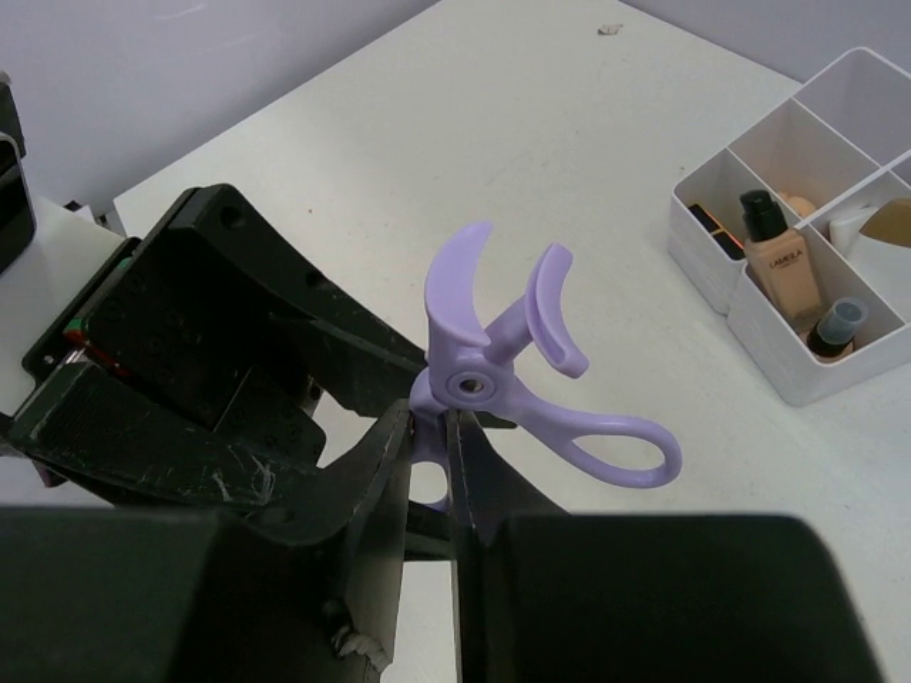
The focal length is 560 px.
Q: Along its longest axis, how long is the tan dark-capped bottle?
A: The estimate for the length of the tan dark-capped bottle is 0.102 m.
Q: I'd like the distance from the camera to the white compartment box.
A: The distance from the camera to the white compartment box comes out to 0.398 m.
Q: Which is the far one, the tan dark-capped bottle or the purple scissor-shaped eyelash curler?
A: Depth comparison of the tan dark-capped bottle and the purple scissor-shaped eyelash curler: the farther is the tan dark-capped bottle.
